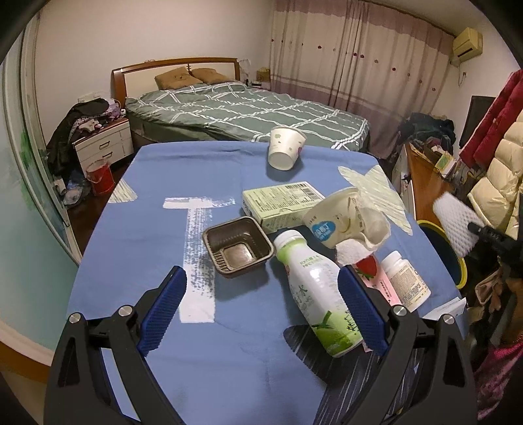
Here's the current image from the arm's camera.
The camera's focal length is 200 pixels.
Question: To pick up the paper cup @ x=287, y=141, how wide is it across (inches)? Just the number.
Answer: 2.5

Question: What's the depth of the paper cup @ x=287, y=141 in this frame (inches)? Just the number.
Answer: 15.7

